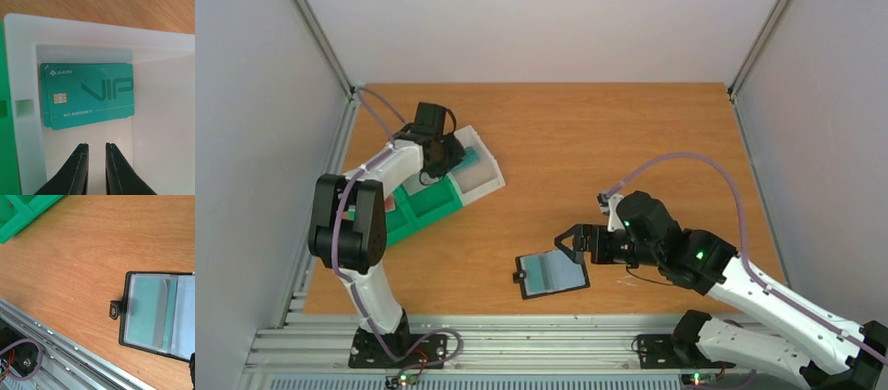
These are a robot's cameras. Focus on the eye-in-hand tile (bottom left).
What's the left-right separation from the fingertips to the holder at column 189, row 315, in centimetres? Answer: Right by 11.5 centimetres.
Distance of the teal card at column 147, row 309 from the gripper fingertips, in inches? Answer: Roughly 8.1 inches.
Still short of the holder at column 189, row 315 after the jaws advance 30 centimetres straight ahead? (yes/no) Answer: No.
